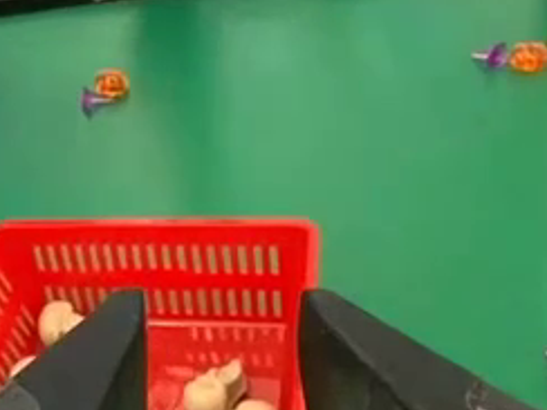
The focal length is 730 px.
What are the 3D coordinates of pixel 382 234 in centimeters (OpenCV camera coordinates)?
(5.5, 1.5, 39.4)

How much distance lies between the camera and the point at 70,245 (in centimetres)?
33.3

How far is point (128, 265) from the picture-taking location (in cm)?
33.8

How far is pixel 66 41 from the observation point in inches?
23.45

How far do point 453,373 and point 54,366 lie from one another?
0.043 meters

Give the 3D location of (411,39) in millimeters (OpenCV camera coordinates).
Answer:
(97, -121, 551)

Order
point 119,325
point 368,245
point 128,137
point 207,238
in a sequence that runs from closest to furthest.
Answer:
point 119,325 → point 207,238 → point 368,245 → point 128,137

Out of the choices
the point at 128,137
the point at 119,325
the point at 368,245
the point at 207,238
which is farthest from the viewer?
the point at 128,137

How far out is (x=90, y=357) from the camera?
0.079m

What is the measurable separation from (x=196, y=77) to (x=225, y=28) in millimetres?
78

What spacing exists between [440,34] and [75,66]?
27.7 centimetres

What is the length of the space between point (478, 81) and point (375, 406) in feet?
1.476

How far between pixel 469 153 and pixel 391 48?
0.443ft

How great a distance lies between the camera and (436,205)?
40.9cm

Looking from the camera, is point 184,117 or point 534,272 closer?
point 534,272

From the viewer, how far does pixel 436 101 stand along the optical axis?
0.486 m

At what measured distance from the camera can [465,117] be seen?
47.0 cm

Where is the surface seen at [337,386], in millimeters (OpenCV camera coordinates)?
(7, 22, 90)

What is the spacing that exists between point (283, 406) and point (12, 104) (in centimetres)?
33.4

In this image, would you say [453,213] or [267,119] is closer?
[453,213]

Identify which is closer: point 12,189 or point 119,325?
point 119,325

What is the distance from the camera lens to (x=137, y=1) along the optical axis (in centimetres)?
64.8

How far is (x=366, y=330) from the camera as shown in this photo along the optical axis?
0.302 feet
